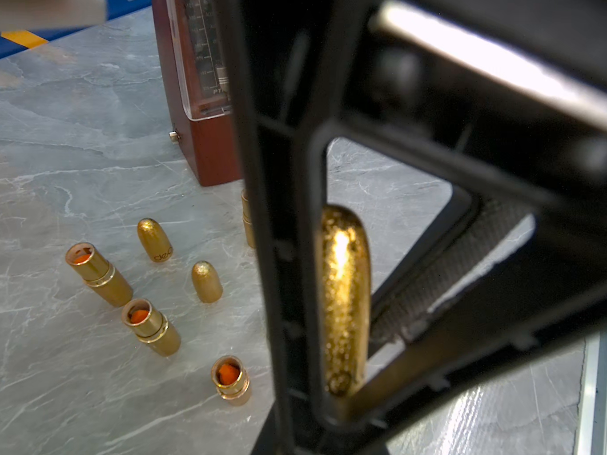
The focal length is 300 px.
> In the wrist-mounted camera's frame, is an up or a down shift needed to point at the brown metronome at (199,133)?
Up.
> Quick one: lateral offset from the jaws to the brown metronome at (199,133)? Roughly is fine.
Left by 106 millimeters.
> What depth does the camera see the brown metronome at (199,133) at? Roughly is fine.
263 millimeters.
